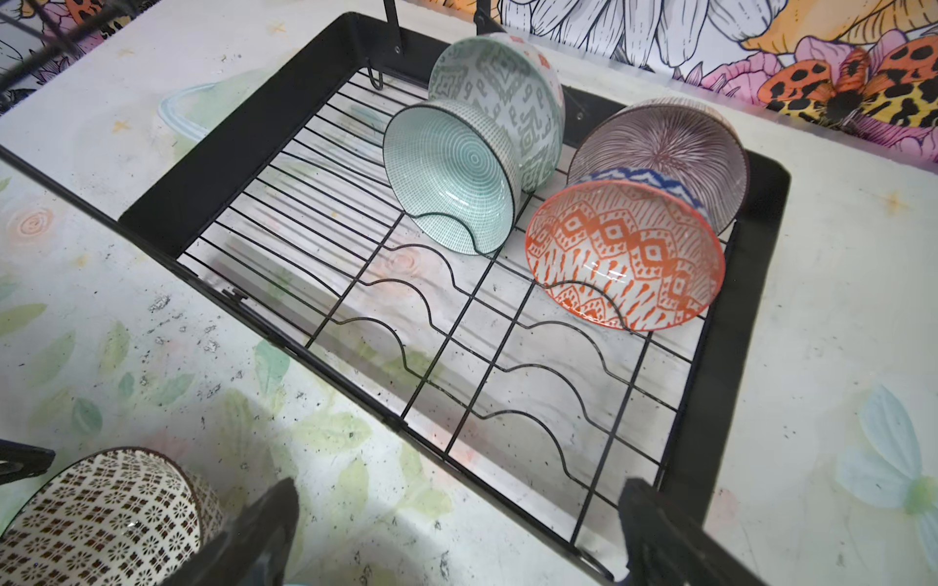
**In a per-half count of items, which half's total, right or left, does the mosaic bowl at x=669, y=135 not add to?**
left

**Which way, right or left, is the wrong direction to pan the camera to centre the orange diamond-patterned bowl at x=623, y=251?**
left

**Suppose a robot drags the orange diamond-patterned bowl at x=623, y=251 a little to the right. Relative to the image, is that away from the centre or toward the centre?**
away from the centre

